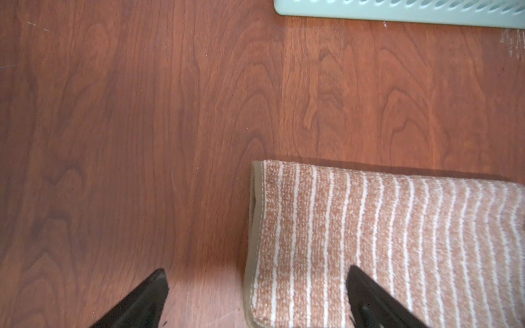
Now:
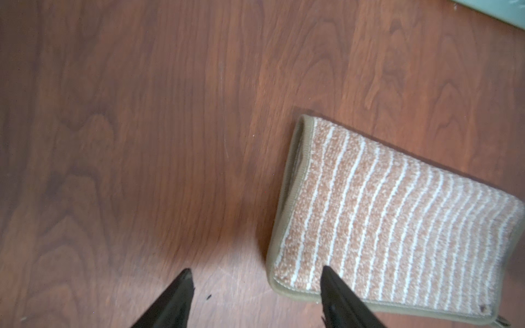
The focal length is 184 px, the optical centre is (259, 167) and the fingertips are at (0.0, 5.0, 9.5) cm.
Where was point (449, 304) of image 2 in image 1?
[477, 324]
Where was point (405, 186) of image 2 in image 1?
[373, 202]
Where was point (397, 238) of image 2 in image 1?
[384, 256]
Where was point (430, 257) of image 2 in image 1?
[431, 270]
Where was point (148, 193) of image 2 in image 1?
[108, 228]
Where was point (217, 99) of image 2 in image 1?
[164, 143]
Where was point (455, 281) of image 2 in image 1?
[475, 294]
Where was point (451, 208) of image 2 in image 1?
[437, 213]
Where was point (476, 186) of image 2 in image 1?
[461, 184]
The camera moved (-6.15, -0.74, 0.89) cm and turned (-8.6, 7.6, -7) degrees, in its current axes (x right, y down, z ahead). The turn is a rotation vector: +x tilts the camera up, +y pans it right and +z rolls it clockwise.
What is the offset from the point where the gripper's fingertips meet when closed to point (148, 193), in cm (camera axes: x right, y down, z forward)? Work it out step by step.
Match in image 1: (108, 228)
Lens distortion: small
Without the rotation = (108, 228) rotated by (8.6, -7.6, 7) degrees = (63, 183)
Shift in x = 63 − 148 = -85 px
Pixels from centre = 63 − 259 = -196 px
Depth = (focal length × move right − pixels from centre × move ahead) / shift = (184 × (-6.15) − (-196) × 0.89) / (-85) = (-1131.6 − (-174.44)) / (-85) = -957.16 / (-85) = 11.3 cm
Right of the camera = (x − centre x) × depth / focal length = (148 − 259) × 11.3 / 184 = -6.8 cm
Down from the camera = (y − centre y) × depth / focal length = (193 − 167) × 11.3 / 184 = 1.6 cm
Offset = (right, down, depth) − fingertips = (-6.8, 1.6, 11.3) − (0.0, 5.0, 9.5) = (-6.8, -3.4, 1.8) cm
Would closing now pinch that exact spot? no
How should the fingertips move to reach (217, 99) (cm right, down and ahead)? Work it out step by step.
Match in image 1: (164, 143)
Lens distortion: small
Without the rotation = (164, 143) rotated by (8.6, -7.6, 7) degrees = (132, 96)
Shift in x = 132 − 217 = -85 px
Pixels from centre = 132 − 259 = -127 px
Depth = (focal length × move right − pixels from centre × move ahead) / shift = (184 × (-6.15) − (-127) × 0.89) / (-85) = (-1131.6 − (-113.03)) / (-85) = -1018.57 / (-85) = 12.0 cm
Right of the camera ≈ -2.7 cm
Down from the camera ≈ -4.2 cm
Offset = (right, down, depth) − fingertips = (-2.7, -4.2, 12.0) − (0.0, 5.0, 9.5) = (-2.7, -9.2, 2.5) cm
Would closing now pinch that exact spot? no
